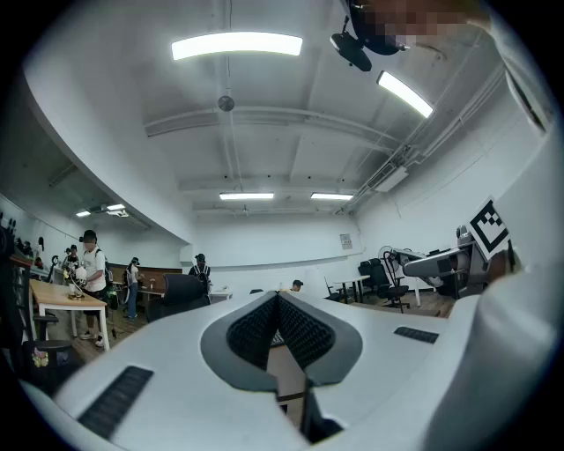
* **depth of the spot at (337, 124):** 217 centimeters
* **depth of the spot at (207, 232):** 414 centimeters
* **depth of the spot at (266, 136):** 238 centimeters
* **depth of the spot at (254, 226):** 445 centimeters
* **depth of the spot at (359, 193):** 391 centimeters
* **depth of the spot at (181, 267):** 359 centimeters
